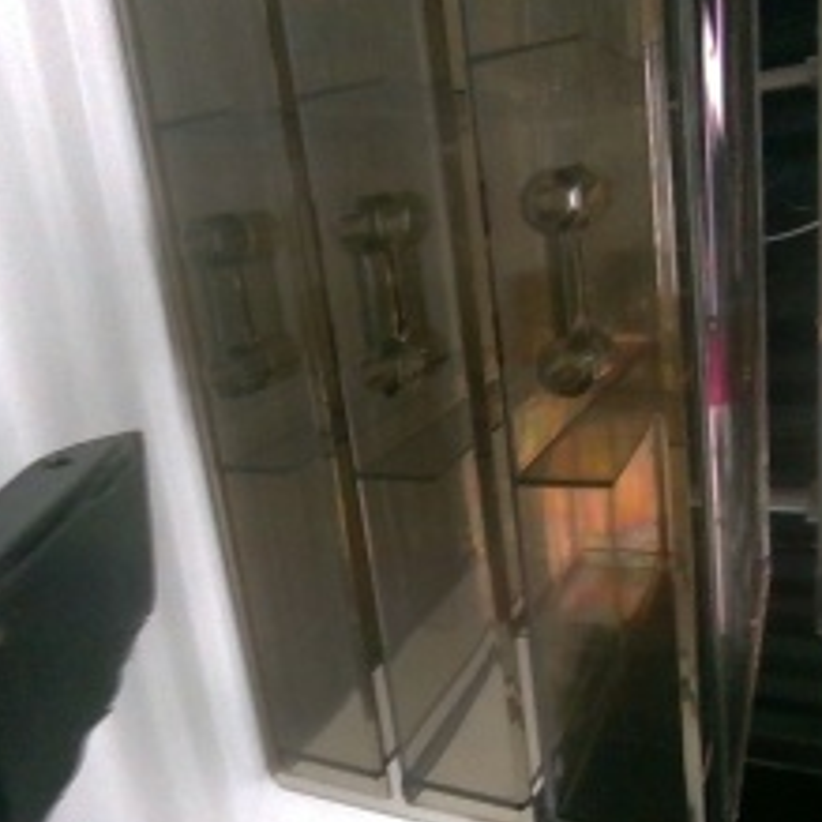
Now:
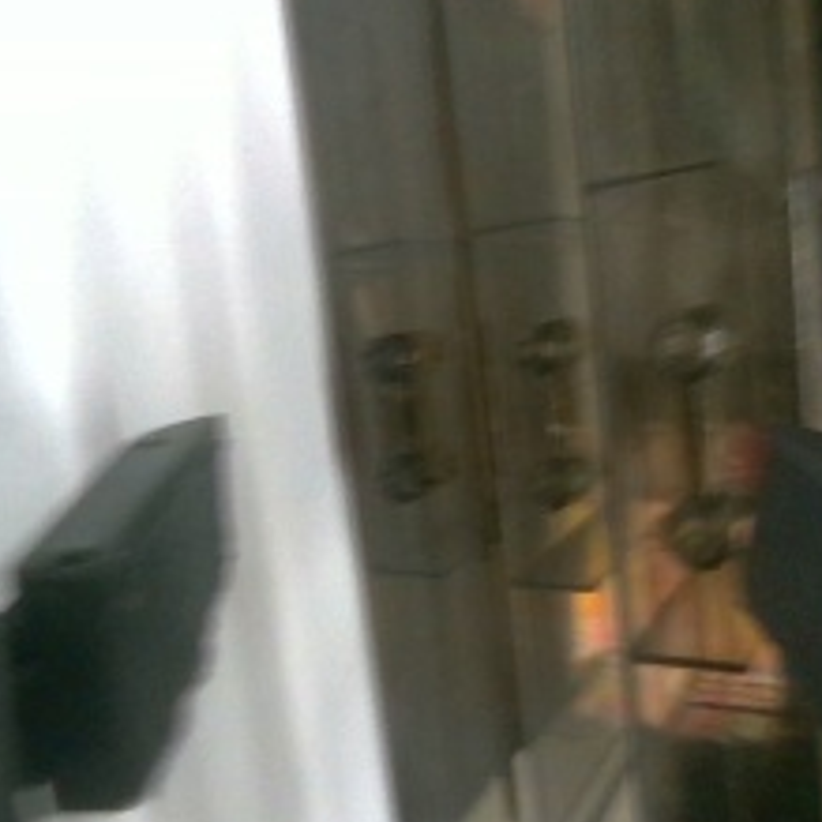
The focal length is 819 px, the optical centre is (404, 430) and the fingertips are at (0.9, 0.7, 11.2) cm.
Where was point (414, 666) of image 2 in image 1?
[268, 567]
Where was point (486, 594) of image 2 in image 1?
[334, 490]
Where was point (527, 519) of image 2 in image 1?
[367, 408]
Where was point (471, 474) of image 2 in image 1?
[312, 364]
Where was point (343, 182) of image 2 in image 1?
[156, 45]
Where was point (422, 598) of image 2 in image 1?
[269, 495]
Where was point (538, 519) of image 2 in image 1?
[377, 407]
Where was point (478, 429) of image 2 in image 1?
[318, 317]
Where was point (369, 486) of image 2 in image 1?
[208, 380]
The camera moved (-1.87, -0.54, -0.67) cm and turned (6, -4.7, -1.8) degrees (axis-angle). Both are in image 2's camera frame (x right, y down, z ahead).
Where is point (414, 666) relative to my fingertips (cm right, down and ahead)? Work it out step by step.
In image 1: (268, 567)
Lens distortion: small
Corrected for the turn = (268, 567) rotated by (-6, 4.7, 1.8) degrees = (328, 652)
Parallax in x = 328 - 414 = -86 px
Pixels from centre = 328 - 404 = -76 px
Depth = (focal length * move right - pixels from centre * move ahead) / parallax = (819 * (-1.87) - (-76) * (-0.67)) / (-86) = (-1531.53 - 50.92) / (-86) = -1582.45 / (-86) = 18.4 cm
Right of the camera = (x - centre x) * depth / focal length = (414 - 404) * 18.4 / 819 = 0.2 cm
Down from the camera = (y - centre y) * depth / focal length = (666 - 430) * 18.4 / 819 = 5.3 cm
Offset = (right, down, depth) - fingertips = (0.2, 5.3, 18.4) - (0.9, 0.7, 11.2) = (-0.7, 4.6, 7.2) cm
Would the fingertips close on that exact spot? no
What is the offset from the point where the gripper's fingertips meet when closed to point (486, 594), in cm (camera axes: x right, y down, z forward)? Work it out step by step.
In image 1: (334, 490)
Lens distortion: small
Corrected for the turn = (334, 490) rotated by (-6, 4.7, 1.8) degrees = (398, 576)
Parallax in x = 398 - 486 = -88 px
Pixels from centre = 398 - 404 = -6 px
Depth = (focal length * move right - pixels from centre * move ahead) / parallax = (819 * (-1.87) - (-6) * (-0.67)) / (-88) = (-1531.53 - 4.02) / (-88) = -1535.55 / (-88) = 17.4 cm
Right of the camera = (x - centre x) * depth / focal length = (486 - 404) * 17.4 / 819 = 1.7 cm
Down from the camera = (y - centre y) * depth / focal length = (594 - 430) * 17.4 / 819 = 3.5 cm
Offset = (right, down, depth) - fingertips = (1.7, 3.5, 17.4) - (0.9, 0.7, 11.2) = (0.8, 2.8, 6.2) cm
Would the fingertips close on that exact spot? no
